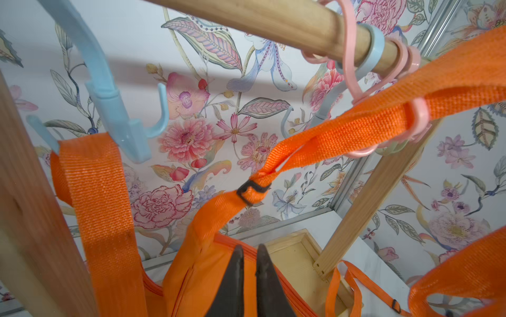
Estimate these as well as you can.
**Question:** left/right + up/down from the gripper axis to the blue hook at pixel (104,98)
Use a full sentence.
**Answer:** The in-plane displacement from the gripper axis to the blue hook at pixel (104,98) amounts to 7.4 cm left and 7.1 cm up.

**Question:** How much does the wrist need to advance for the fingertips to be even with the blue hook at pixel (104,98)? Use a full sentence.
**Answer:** Projected onto the approach axis, the distance from the fingertips to the blue hook at pixel (104,98) comes to 3.0 cm.

